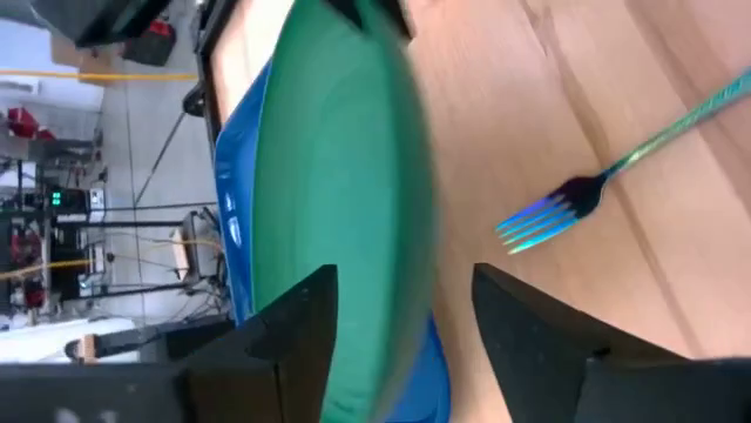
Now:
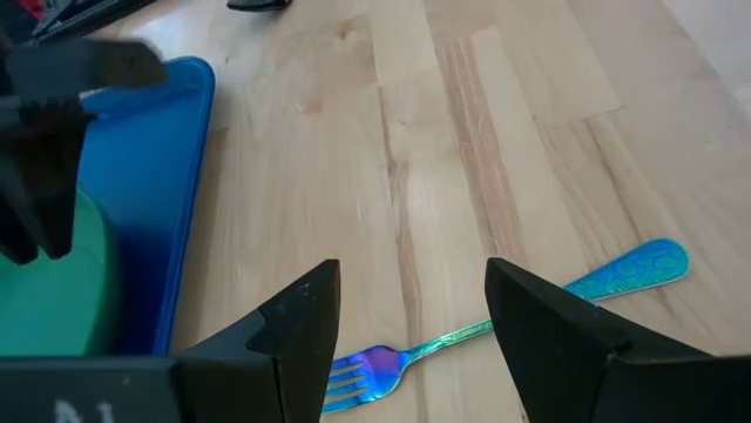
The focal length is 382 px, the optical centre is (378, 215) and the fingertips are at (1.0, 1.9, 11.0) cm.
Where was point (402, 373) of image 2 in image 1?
[602, 192]
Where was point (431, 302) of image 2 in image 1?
[612, 126]
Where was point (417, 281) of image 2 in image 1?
[593, 112]
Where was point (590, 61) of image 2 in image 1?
out of view
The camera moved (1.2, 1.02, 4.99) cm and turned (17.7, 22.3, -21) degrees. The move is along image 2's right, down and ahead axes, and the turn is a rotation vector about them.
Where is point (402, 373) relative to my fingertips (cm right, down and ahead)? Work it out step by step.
In image 1: (602, 192)
Lens distortion: small
Corrected for the turn = (602, 192) rotated by (-17.7, -22.3, 21) degrees = (414, 357)
Shift in y = 357 - 373 = -16 px
Pixels from centre = 357 - 215 = 142 px
Depth = (focal length * move down - pixels from centre * move ahead) / shift = (382 * 1.02 - 142 * 4.99) / (-16) = (389.64 - 708.58) / (-16) = -318.94 / (-16) = 19.9 cm
Right of the camera = (x - centre x) * depth / focal length = (402 - 378) * 19.9 / 382 = 1.3 cm
Down from the camera = (y - centre y) * depth / focal length = (373 - 215) * 19.9 / 382 = 8.2 cm
Offset = (right, down, depth) - fingertips = (1.3, 8.2, 19.9) - (1.0, 1.9, 11.0) = (0.3, 6.3, 8.9) cm
Between the fingers? no
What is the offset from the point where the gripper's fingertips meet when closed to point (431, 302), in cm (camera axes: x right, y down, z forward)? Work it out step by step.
In image 1: (612, 126)
Lens distortion: small
Corrected for the turn = (612, 126) rotated by (-17.7, -22.3, 21) degrees = (436, 301)
Shift in x = 436 - 431 = 5 px, too small to triangulate
Depth: about 20.2 cm
Right of the camera = (x - centre x) * depth / focal length = (431 - 378) * 20.2 / 382 = 2.8 cm
Down from the camera = (y - centre y) * depth / focal length = (302 - 215) * 20.2 / 382 = 4.6 cm
Offset = (right, down, depth) - fingertips = (2.8, 4.6, 20.2) - (1.0, 1.9, 11.0) = (1.8, 2.7, 9.2) cm
Between the fingers? no
